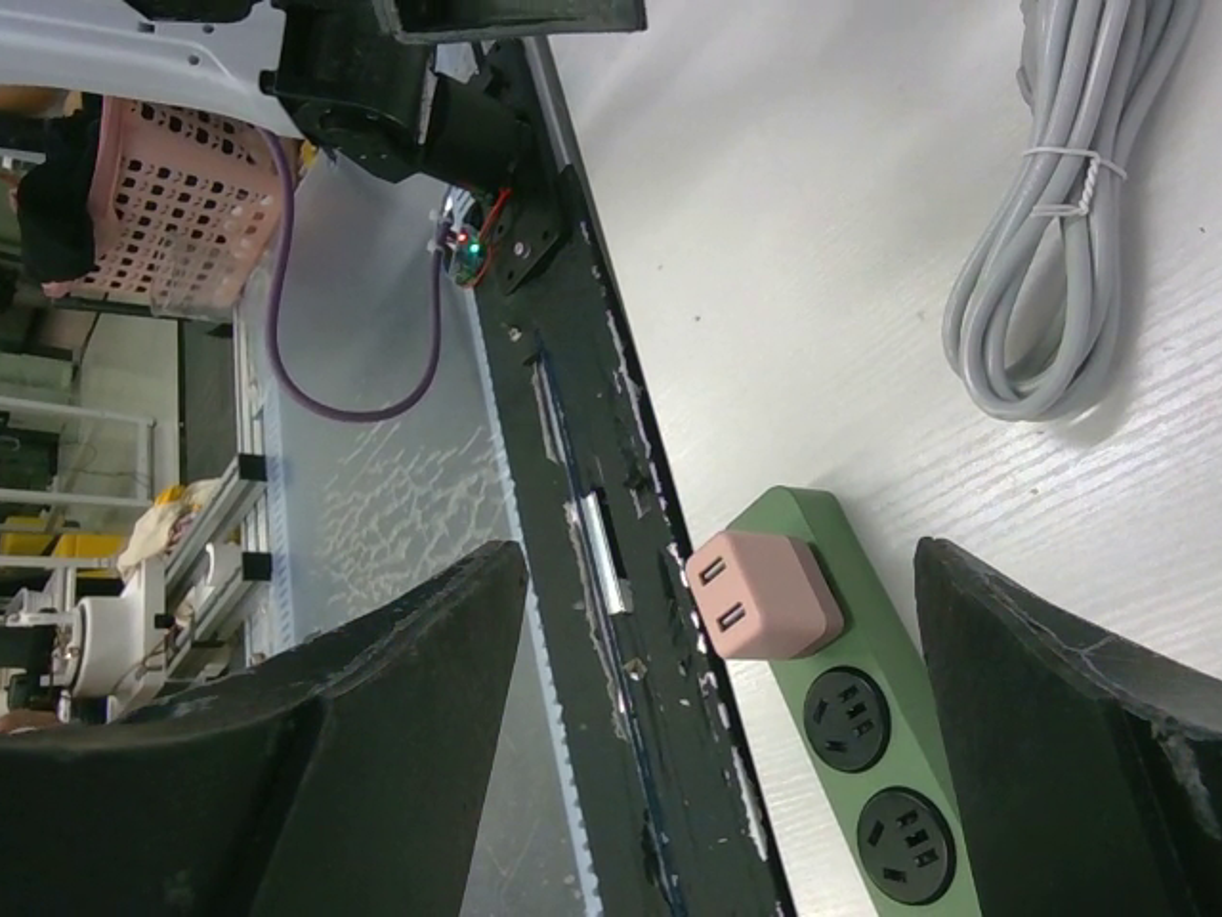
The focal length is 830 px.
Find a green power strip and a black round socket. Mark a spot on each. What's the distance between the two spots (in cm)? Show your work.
Green power strip: pixel (797, 514), depth ≈ 32.0 cm
Black round socket: pixel (848, 711), depth ≈ 29.1 cm
Offset in the image plane ≈ 7.0 cm
Depth offset = 32.0 - 29.1 = 2.9 cm
Straight-line distance = √(offset in the image plane² + depth offset²) = √(7.0² + 2.9²) = 7.6 cm
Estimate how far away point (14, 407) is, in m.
4.23
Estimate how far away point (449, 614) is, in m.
0.11
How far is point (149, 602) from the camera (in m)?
0.92
